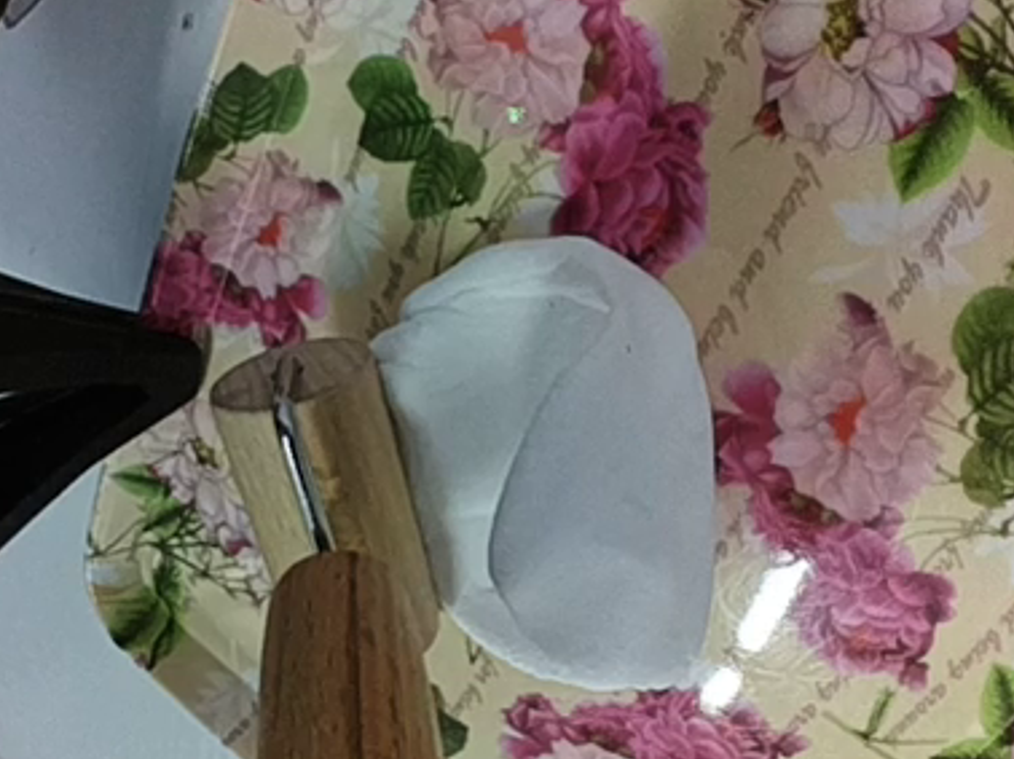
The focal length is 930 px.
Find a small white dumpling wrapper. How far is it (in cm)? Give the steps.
Position in the image: (537, 366)
Endpoints: (508, 246), (624, 687)
Size in pixels = √((624 − 508)² + (687 − 246)²) = 456 px
Actual size ≈ 7.9 cm
Depth = focal length × actual size ÷ size in pixels = 930 × 7.9 ÷ 456 = 16.1 cm
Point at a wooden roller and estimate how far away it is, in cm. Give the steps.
Position in the image: (323, 379)
Endpoints: (254, 525), (405, 485)
Size in pixels = √((405 − 254)² + (525 − 485)²) = 156 px
Actual size ≈ 2.7 cm
Depth = focal length × actual size ÷ size in pixels = 930 × 2.7 ÷ 156 = 16.1 cm
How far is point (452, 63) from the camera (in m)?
0.167
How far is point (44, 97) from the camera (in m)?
0.231
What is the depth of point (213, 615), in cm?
25.0
